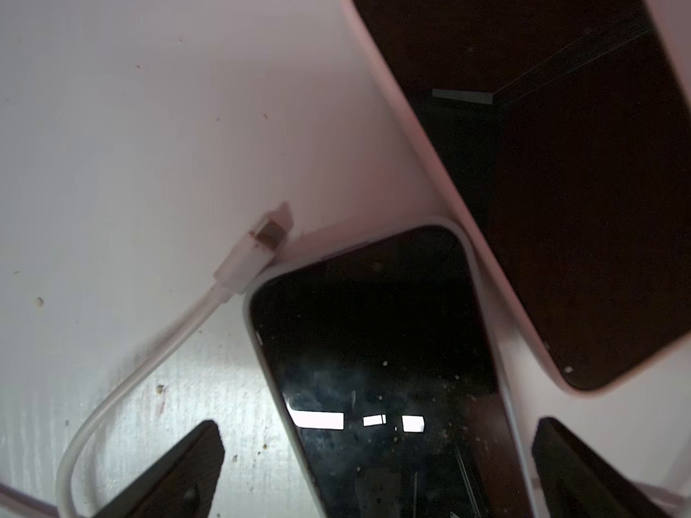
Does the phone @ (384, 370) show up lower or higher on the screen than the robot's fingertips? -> higher
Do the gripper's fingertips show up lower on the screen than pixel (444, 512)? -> no
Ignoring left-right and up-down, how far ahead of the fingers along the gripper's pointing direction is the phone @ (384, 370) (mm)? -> around 22 mm
